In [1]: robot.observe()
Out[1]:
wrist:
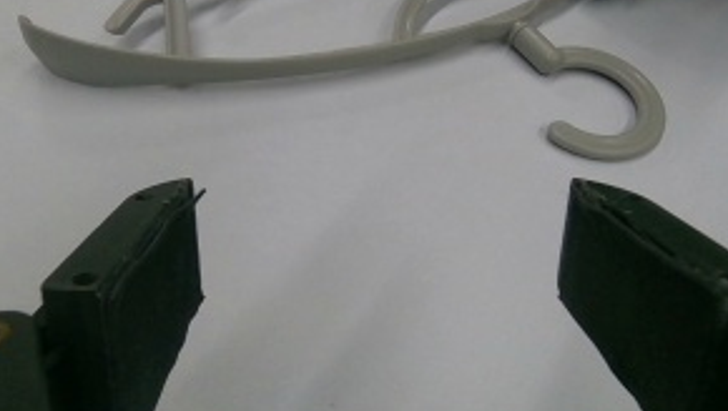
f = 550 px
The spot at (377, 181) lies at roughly 0.218 m from the camera.
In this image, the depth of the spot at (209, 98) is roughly 0.234 m.
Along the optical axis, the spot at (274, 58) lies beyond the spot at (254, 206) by 0.033 m.
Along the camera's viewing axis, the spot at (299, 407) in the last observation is 0.166 m out.
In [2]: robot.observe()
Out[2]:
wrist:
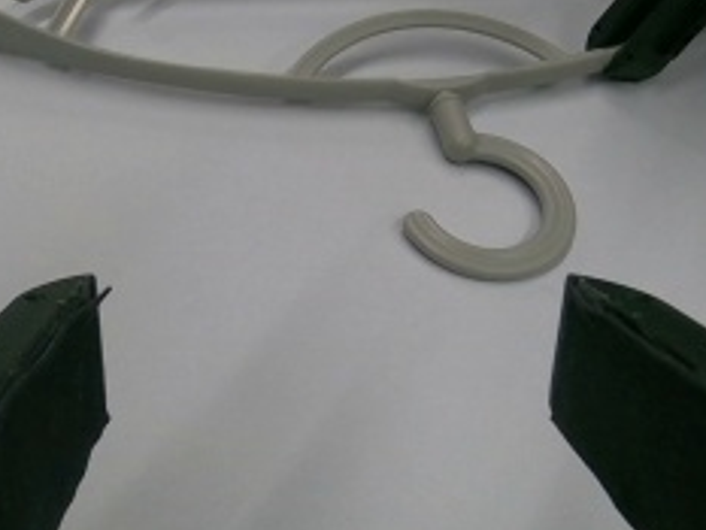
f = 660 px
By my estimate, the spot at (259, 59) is 0.284 m from the camera.
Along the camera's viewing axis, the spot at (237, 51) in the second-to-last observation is 0.253 m out.
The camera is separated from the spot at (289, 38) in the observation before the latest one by 0.261 m.
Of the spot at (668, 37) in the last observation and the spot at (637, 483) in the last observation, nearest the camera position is the spot at (637, 483) in the last observation.
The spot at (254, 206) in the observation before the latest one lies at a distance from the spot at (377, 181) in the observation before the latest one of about 0.049 m.
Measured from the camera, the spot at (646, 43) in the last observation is 0.288 m away.
